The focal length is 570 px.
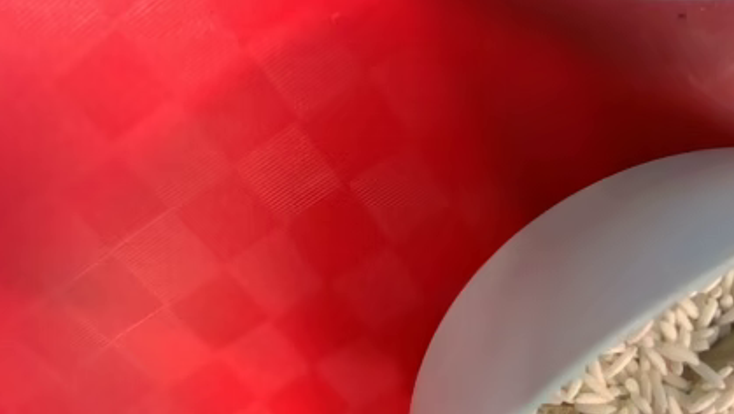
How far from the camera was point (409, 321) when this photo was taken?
100 mm

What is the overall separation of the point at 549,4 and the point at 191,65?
0.171 feet

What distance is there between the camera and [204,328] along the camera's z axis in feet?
0.326

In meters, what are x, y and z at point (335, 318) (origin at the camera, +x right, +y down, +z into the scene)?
(-0.005, 0.020, 0.100)

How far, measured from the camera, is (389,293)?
0.098m

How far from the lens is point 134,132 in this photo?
0.286ft

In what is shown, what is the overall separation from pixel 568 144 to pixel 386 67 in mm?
31

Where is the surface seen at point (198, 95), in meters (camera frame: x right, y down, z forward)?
(-0.024, -0.016, 0.086)

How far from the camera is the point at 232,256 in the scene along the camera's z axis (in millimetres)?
95

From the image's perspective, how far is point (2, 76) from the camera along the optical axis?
0.277ft

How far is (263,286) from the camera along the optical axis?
0.318ft

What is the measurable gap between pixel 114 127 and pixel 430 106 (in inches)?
1.85

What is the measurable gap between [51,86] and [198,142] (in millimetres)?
21

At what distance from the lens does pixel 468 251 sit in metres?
0.096

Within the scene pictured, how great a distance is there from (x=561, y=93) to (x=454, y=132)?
17mm

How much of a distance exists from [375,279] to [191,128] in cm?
3.8

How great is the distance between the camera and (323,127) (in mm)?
88

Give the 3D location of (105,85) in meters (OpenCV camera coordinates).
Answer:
(-0.037, -0.017, 0.085)
